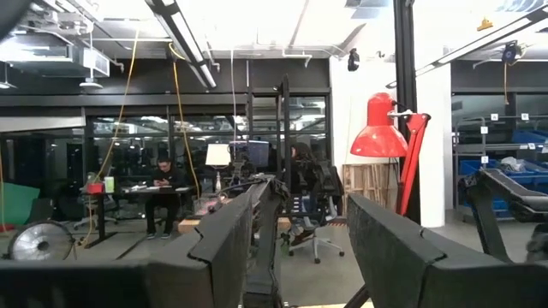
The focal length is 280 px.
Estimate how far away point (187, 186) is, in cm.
388.6
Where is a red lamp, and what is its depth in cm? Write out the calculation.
Position in the image: (379, 142)
Edge pixels: (353, 143), (418, 160)
Span in the image = √((418 - 353)² + (160 - 143)²) = 67 px
Actual span ≈ 13.4 cm
Distance = focal length × actual span / span in the image = 280 × 13.4 / 67 = 56.0 cm
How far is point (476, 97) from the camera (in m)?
4.904
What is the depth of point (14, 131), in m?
4.809
